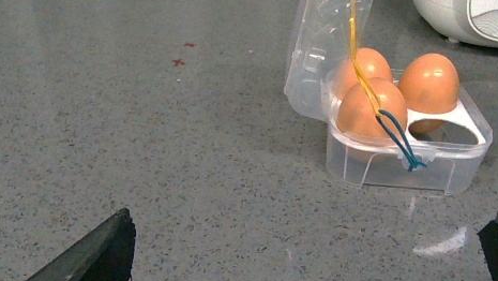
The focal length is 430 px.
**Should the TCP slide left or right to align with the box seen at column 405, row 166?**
right

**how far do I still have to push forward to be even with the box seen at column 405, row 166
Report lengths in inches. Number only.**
5.2

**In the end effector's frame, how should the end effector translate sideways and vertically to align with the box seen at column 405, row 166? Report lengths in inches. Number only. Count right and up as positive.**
[2.8, -2.9]

